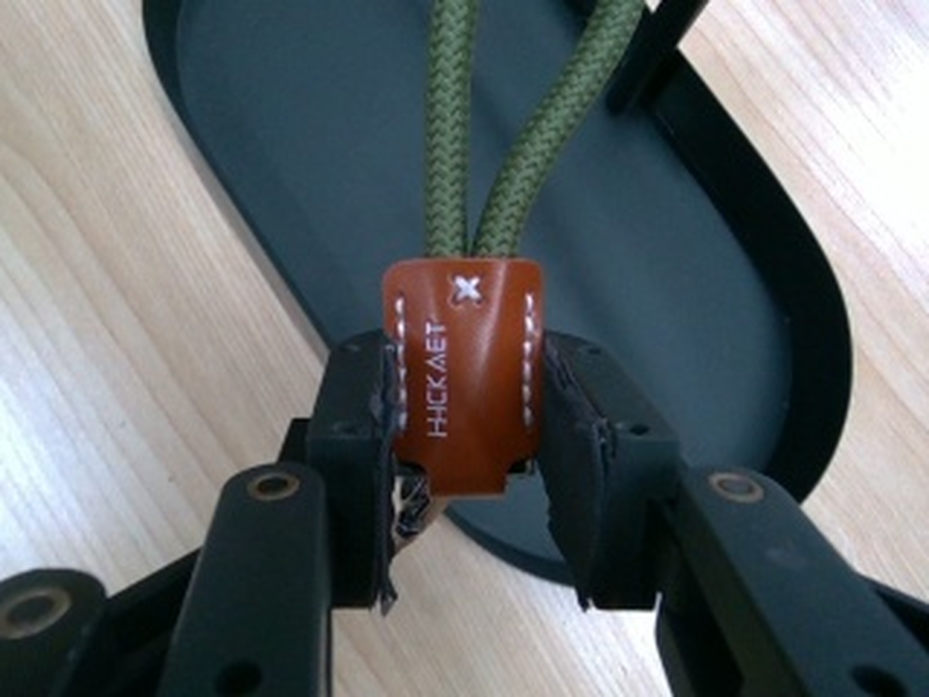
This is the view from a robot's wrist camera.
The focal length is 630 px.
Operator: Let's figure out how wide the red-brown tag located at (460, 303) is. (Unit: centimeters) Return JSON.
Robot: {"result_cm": 2.1}
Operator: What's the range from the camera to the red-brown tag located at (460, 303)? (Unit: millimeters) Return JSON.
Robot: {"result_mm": 95}
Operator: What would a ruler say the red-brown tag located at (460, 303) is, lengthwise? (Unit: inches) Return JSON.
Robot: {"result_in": 1.4}
